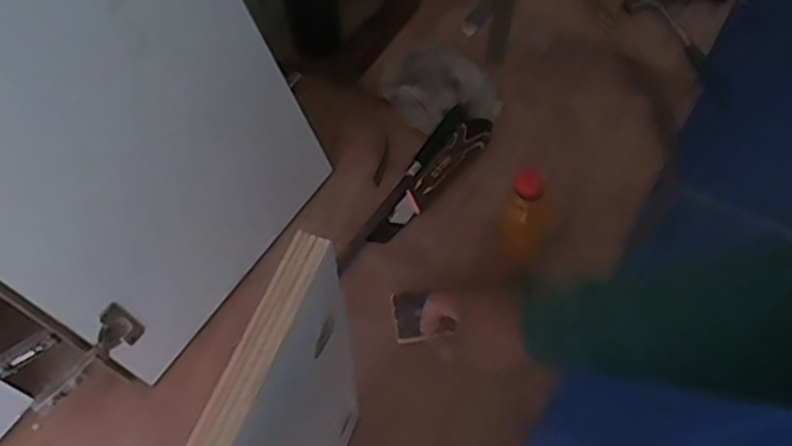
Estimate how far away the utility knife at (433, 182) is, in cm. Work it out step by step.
Edges: (488, 119), (368, 241)
Real size across the view: about 23.4 cm
Size in pixels = sqrt((488 - 368)^2 + (241 - 119)^2) = 171 px
Focal length: about 680 px
Depth = focal length * real size / size in pixels = 680 * 23.4 / 171 = 93.1 cm
